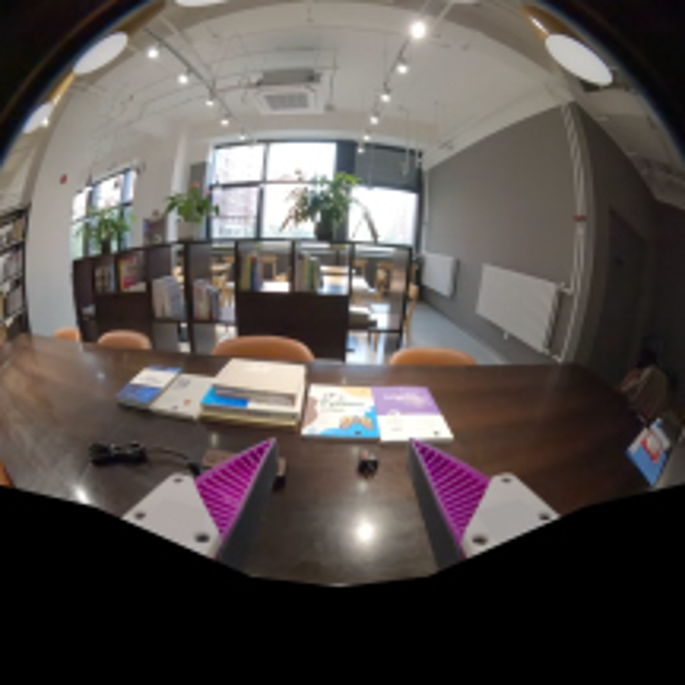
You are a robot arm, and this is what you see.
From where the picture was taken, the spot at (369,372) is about 1.02 m away.
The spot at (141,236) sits 5.07 m from the camera.
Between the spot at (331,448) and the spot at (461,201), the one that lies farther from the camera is the spot at (461,201).
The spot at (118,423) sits 0.56 m from the camera.
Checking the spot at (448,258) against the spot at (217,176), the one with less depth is the spot at (448,258).
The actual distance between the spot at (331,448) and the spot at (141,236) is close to 7.21 m.
